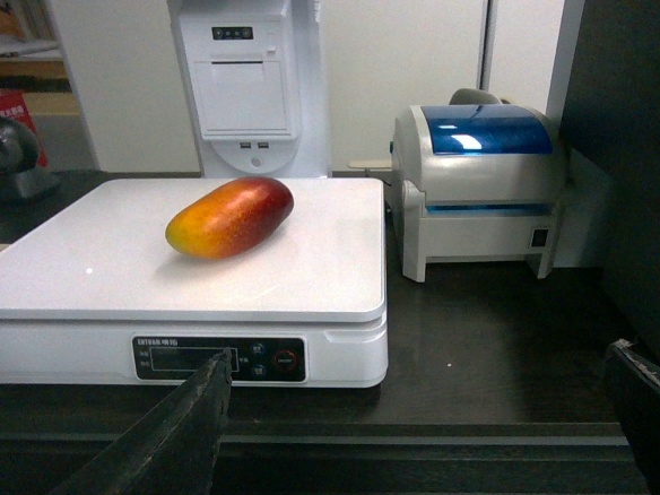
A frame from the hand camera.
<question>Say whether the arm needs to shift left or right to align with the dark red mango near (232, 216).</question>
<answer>left</answer>
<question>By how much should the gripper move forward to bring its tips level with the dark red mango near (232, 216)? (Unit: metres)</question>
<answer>0.268</answer>
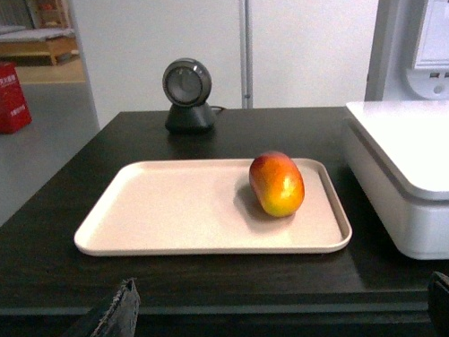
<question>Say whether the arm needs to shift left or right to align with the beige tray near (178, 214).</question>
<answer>left</answer>
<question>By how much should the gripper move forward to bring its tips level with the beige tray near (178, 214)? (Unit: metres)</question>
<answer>0.305</answer>
